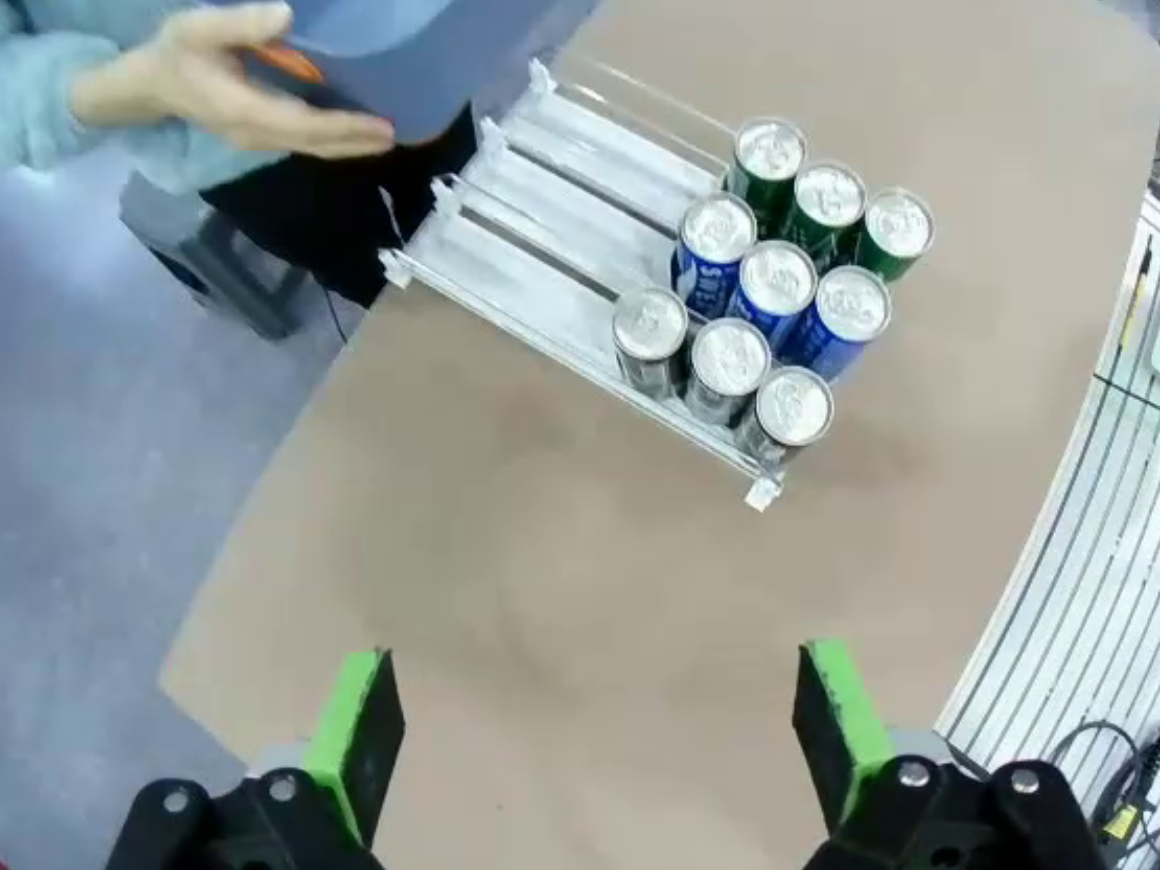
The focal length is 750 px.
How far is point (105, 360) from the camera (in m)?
1.596
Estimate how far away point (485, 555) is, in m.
0.598
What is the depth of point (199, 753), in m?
1.400
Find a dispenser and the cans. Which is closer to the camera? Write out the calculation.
Dispenser: pixel (554, 155), depth ≈ 65.1 cm
Cans: pixel (774, 304), depth ≈ 47.5 cm
Depths: 47.5 < 65.1
Closer: cans
